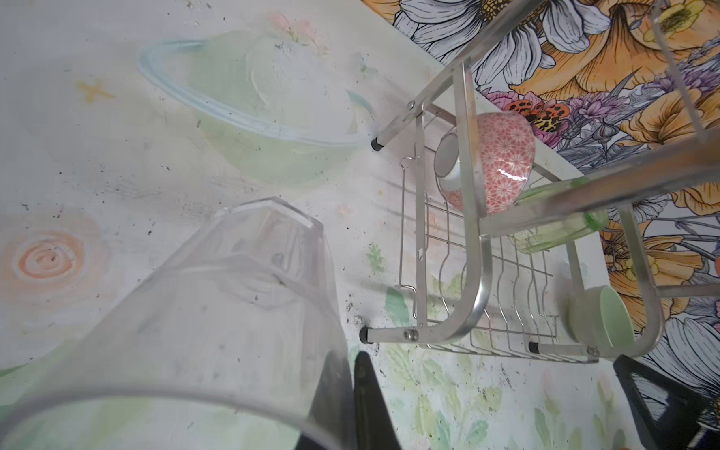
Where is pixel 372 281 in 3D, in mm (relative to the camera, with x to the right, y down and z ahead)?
(13, 61, 318)

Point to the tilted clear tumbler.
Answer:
[204,309]

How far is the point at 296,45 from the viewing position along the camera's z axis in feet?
1.13

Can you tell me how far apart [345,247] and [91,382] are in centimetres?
22.2

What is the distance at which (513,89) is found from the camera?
0.59 meters

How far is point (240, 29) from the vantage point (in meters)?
0.31

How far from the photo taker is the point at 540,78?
0.57m

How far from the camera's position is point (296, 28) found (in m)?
0.35

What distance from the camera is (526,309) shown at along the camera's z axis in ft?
1.52

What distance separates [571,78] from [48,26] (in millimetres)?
777

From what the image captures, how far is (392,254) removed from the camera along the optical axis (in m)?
0.34

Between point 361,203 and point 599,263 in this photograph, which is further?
point 599,263

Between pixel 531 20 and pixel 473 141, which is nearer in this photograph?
pixel 473 141

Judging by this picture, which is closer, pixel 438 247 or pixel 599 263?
pixel 438 247

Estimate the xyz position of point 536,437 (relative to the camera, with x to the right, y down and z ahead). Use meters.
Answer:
(0.243, 0.273, 0.399)

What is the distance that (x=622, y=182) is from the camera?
0.432ft

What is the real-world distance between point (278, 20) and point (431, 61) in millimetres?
296

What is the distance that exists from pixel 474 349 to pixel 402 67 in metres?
0.42
